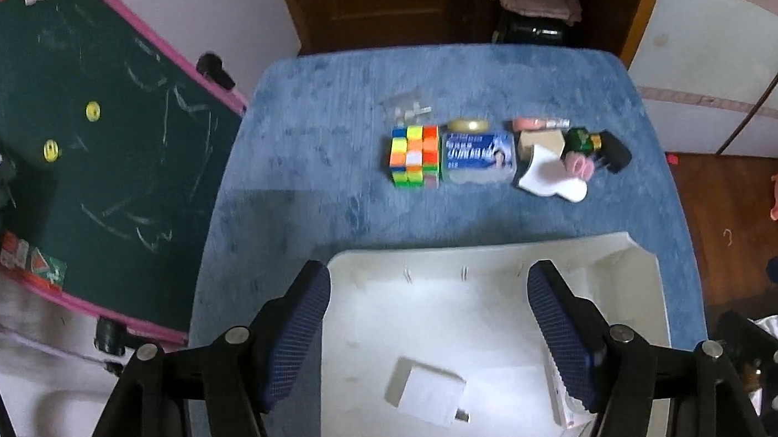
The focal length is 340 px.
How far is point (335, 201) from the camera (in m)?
0.400
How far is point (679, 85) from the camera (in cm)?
81.5
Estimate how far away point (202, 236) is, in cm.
50.9
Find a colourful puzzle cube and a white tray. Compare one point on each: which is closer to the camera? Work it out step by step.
Colourful puzzle cube: pixel (413, 161), depth ≈ 36.3 cm
White tray: pixel (453, 310), depth ≈ 32.6 cm
Depths: 32.6 < 36.3
Closer: white tray
